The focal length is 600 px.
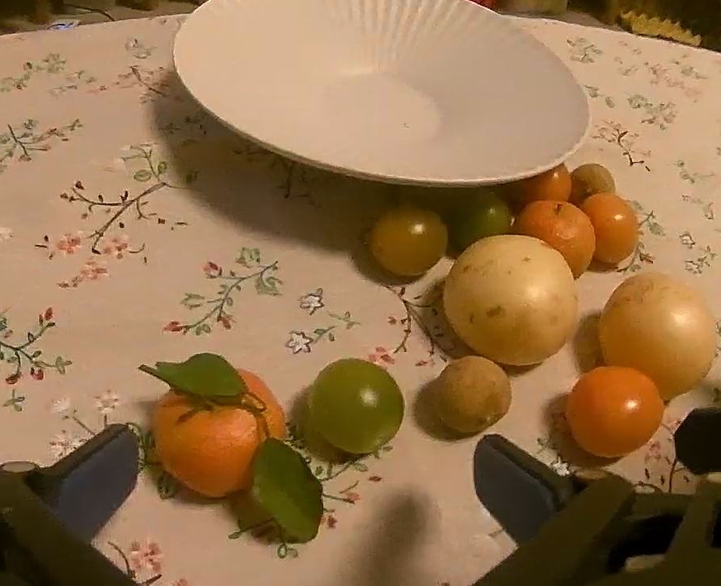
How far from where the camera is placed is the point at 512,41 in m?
0.33

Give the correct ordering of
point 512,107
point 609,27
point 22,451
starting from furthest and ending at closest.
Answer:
point 609,27 → point 512,107 → point 22,451

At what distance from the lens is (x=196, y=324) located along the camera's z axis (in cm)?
21.0

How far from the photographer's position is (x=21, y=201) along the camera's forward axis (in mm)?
233

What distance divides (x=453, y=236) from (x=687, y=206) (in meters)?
0.16

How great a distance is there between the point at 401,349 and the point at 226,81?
15.5 centimetres

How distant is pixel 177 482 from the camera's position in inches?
6.74

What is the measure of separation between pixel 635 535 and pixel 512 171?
0.18 m

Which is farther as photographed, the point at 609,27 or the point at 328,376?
the point at 609,27

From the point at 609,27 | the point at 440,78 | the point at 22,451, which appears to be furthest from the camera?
the point at 609,27

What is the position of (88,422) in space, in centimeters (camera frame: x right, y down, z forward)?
(-8.8, 4.2, 17.6)

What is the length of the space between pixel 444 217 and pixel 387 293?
4.4 centimetres

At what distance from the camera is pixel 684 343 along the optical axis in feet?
0.67

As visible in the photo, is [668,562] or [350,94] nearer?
[668,562]

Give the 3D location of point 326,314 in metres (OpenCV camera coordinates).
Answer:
(-0.013, 0.008, 0.224)

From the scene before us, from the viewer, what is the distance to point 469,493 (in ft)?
0.61

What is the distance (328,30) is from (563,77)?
14.1 cm

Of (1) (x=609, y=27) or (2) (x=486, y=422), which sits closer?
(2) (x=486, y=422)

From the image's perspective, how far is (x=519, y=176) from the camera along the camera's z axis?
0.23 meters

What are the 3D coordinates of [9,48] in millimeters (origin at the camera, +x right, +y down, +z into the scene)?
(-231, -166, 324)

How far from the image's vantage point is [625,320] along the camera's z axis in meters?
0.21

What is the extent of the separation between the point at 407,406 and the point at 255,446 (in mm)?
65

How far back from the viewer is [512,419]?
8.15 inches
